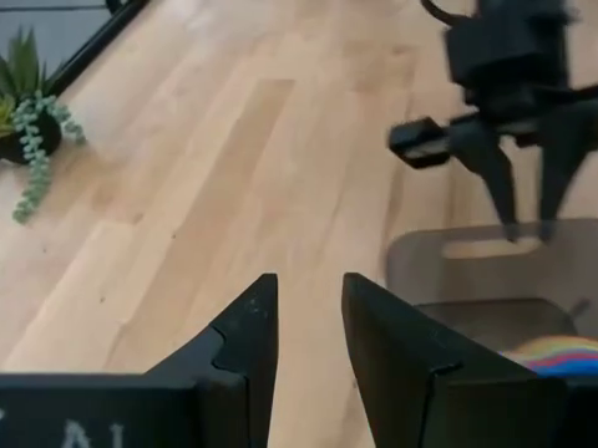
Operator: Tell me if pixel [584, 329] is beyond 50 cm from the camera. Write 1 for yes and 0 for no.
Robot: 0
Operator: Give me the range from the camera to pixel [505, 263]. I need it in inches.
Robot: approx. 13.3 in
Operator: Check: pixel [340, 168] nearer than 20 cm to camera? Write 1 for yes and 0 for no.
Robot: 0
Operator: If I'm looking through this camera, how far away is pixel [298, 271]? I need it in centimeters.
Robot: approx. 35.0 cm
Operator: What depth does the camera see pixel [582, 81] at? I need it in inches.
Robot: approx. 18.2 in
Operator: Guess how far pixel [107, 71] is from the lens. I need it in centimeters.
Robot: approx. 58.9 cm
